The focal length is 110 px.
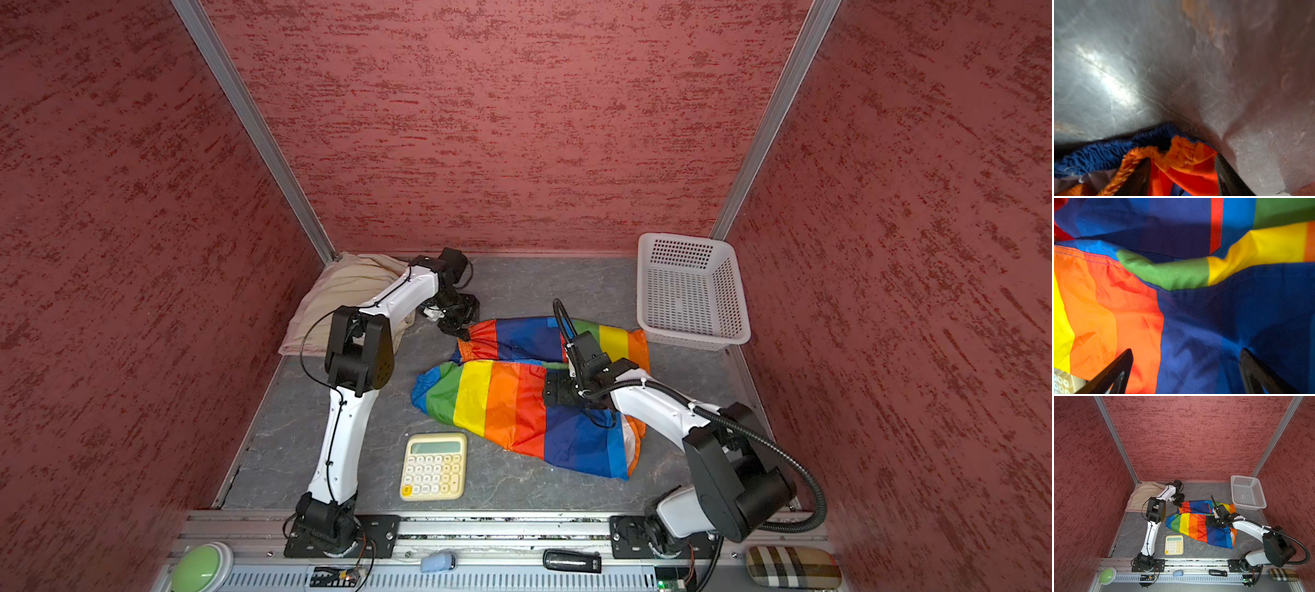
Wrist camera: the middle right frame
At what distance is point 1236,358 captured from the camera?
10.3 cm

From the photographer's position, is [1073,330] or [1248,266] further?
[1073,330]

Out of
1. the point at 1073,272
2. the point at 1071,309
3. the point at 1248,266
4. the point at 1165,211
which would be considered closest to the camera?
the point at 1248,266

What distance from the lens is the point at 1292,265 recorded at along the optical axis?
0.266 feet

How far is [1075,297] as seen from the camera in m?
0.15

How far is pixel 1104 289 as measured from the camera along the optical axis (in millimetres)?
128

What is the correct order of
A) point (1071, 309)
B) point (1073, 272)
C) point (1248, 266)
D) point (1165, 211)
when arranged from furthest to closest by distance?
point (1071, 309)
point (1073, 272)
point (1165, 211)
point (1248, 266)

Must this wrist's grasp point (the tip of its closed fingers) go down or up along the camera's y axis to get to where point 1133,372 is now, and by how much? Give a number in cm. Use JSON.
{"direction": "down", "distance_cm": 4.3}

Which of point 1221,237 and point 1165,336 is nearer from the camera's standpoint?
point 1221,237

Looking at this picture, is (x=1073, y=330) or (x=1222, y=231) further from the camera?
(x=1073, y=330)

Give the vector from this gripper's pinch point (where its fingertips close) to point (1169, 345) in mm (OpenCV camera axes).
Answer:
(-15, 3, 27)

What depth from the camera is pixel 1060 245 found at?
139 millimetres

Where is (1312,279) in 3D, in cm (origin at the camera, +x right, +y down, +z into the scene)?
(9.2, -1.1, 7.8)

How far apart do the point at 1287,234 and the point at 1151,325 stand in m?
0.14

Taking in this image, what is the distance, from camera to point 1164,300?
0.372 ft

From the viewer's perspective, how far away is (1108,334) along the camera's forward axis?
0.492ft

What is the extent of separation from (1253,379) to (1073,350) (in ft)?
0.81

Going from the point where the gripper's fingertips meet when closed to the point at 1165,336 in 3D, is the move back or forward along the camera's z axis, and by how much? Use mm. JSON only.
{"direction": "forward", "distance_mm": 27}

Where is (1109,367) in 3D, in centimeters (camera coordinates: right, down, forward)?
(-5.0, 4.4, 7.4)

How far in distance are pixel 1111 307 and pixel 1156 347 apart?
0.229 ft

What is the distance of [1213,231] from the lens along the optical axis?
10.2 centimetres

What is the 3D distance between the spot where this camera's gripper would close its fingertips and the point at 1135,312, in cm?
7.3

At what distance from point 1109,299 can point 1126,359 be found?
0.242 feet

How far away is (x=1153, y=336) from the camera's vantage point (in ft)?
0.42

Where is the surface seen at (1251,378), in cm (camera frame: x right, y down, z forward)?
(4.8, 5.5, 8.0)

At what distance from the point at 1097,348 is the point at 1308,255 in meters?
0.25

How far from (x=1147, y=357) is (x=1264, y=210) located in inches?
7.08
